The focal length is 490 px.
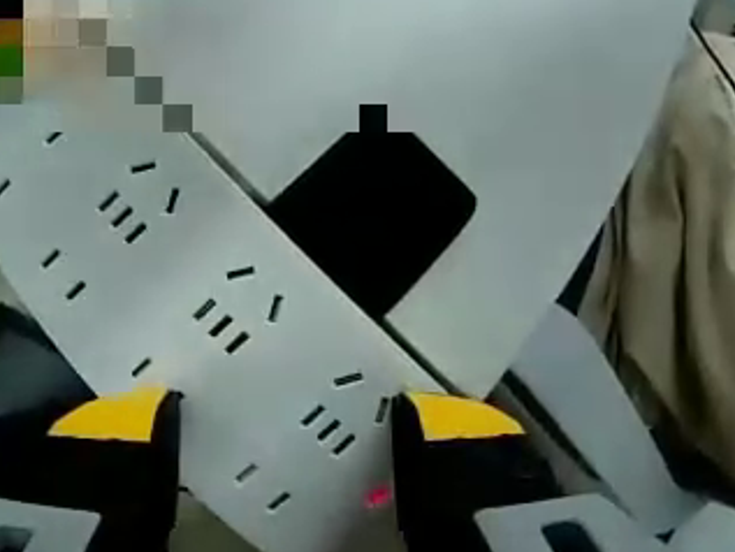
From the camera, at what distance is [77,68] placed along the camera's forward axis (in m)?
0.122

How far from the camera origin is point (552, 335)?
10.68 inches

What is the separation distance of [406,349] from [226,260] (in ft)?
0.209

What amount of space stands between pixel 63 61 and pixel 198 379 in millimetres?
108

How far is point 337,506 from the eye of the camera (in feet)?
0.438

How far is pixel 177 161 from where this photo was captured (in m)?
0.129

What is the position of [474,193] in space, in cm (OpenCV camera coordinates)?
(3.8, -2.7, 16.7)

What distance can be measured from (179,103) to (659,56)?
240 millimetres

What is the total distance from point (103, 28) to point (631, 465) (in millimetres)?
386

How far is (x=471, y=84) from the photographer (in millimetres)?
172

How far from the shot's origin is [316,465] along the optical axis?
0.435 feet

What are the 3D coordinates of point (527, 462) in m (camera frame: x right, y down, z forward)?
(0.031, 0.036, 0.084)

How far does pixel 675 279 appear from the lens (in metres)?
0.314

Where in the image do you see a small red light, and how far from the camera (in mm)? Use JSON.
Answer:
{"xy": [379, 495], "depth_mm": 136}

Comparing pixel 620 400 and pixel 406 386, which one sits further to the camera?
pixel 620 400

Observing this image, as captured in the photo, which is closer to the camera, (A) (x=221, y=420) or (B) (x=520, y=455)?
(B) (x=520, y=455)

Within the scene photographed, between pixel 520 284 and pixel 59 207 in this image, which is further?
pixel 520 284

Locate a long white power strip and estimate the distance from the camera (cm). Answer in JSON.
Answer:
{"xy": [149, 242], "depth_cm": 12.6}

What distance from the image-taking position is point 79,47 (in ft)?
0.403
